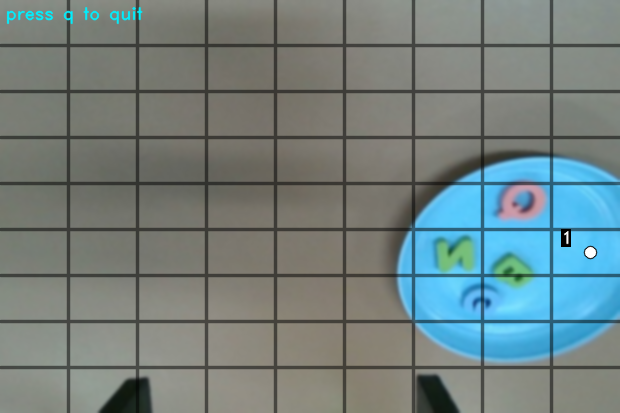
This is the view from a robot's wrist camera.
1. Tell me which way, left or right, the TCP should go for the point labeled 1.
right
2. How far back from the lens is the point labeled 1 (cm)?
37.8 cm
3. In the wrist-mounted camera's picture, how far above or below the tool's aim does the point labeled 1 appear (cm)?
0.6 cm up
